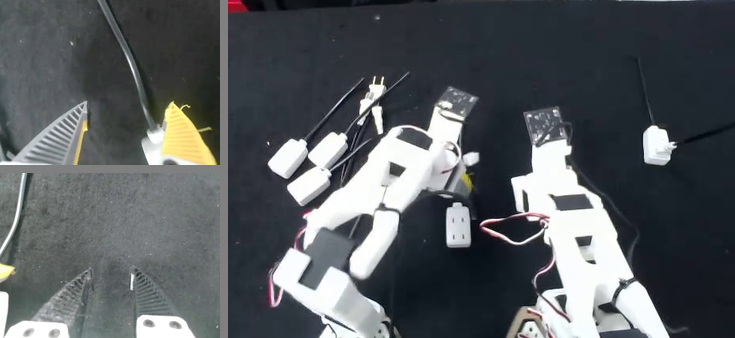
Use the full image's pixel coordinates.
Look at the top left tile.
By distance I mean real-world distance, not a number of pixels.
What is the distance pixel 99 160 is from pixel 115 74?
7.1cm

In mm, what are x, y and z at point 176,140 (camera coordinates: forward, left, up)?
(92, -34, -29)

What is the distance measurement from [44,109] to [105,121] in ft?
0.15

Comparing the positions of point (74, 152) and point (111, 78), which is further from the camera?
point (111, 78)

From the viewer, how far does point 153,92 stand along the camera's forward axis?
13.6 cm

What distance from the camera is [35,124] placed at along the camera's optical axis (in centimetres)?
14.0

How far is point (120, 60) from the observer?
0.13m

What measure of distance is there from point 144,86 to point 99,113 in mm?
40

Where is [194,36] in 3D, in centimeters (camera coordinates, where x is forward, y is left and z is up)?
(12.8, -5.9, 3.3)

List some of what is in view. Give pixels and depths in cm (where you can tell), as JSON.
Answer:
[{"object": "small white plug", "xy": [151, 139], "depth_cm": 13.9}, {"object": "black cable", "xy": [129, 64]}]

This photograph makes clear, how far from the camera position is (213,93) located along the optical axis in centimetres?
13.6

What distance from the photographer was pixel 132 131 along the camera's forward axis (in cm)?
14.2

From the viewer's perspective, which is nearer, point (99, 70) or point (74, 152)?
point (74, 152)

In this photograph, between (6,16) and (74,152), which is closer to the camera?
(74,152)

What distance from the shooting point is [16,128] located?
0.14 metres

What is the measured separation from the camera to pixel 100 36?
0.13m

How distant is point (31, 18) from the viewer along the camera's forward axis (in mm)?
124

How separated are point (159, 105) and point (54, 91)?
8.0 cm
